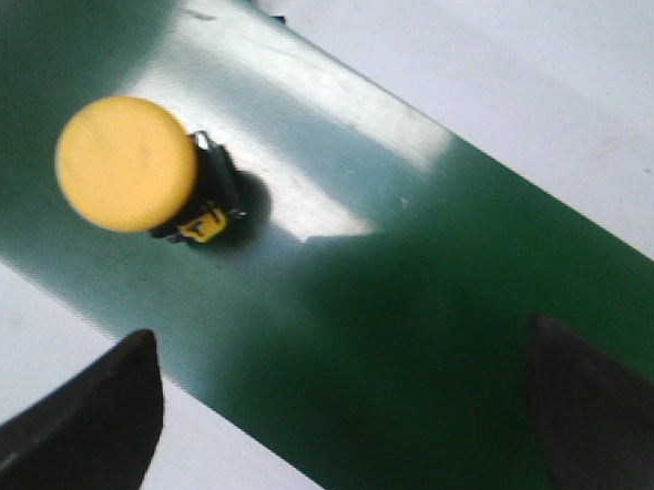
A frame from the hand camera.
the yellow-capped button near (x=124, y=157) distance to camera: 14.3 cm.
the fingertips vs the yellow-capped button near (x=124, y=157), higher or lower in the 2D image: Lower.
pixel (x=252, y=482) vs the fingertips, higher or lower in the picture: Lower.
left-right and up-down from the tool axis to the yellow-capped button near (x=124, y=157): Left by 5.9 cm, up by 3.5 cm.
